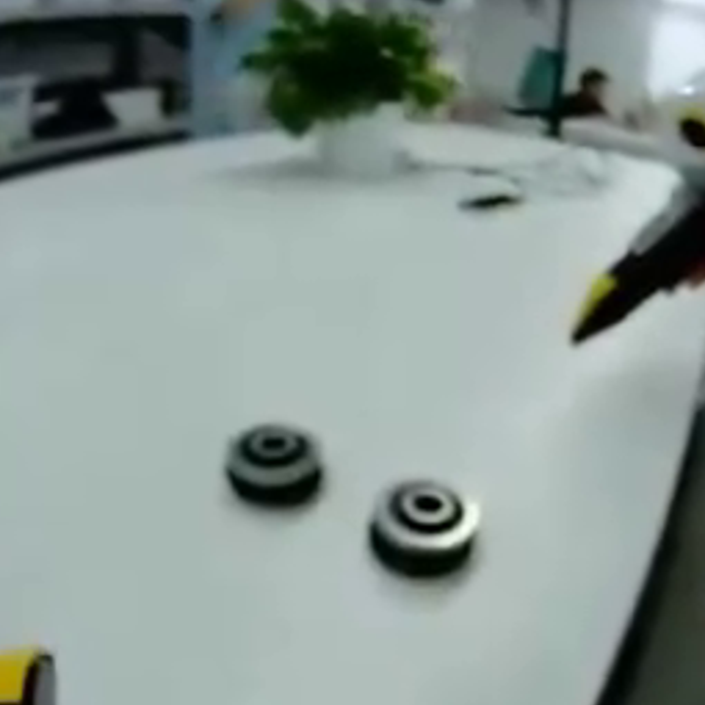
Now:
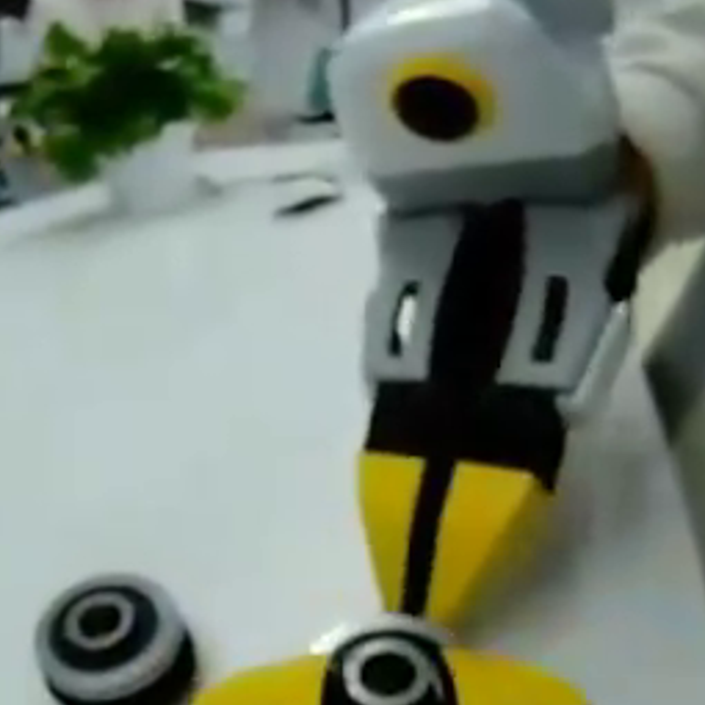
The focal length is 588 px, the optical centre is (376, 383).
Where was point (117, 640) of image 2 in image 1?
[283, 454]
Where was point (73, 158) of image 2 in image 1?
[290, 115]
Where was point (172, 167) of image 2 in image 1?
[379, 139]
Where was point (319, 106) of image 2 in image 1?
[526, 101]
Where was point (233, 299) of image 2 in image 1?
[407, 270]
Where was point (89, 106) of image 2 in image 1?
[310, 71]
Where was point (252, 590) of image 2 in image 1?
[367, 458]
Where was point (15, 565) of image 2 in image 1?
[214, 412]
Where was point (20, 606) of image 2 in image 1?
[213, 435]
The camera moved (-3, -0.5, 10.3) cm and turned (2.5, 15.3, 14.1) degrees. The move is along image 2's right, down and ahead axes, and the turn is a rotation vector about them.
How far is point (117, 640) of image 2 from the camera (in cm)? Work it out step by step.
Match in image 1: (283, 454)
Lens distortion: too large to triangulate
Depth ≈ 12.5 cm
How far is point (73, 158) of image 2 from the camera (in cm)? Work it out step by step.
Match in image 1: (290, 115)
Lens distortion: too large to triangulate
Depth ≈ 71.3 cm
